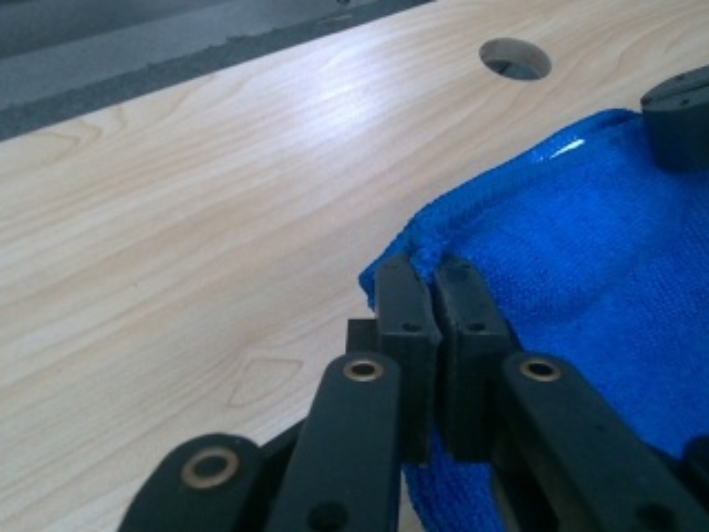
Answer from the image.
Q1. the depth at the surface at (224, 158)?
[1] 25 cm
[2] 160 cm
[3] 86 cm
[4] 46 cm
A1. [1]

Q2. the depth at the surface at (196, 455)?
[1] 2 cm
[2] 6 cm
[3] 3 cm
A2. [2]

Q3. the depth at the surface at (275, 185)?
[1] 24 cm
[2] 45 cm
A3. [1]

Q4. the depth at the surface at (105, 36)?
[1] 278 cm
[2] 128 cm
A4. [2]

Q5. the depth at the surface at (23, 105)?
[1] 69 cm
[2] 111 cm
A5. [2]

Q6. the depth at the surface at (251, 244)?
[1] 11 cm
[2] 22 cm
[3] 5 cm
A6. [2]

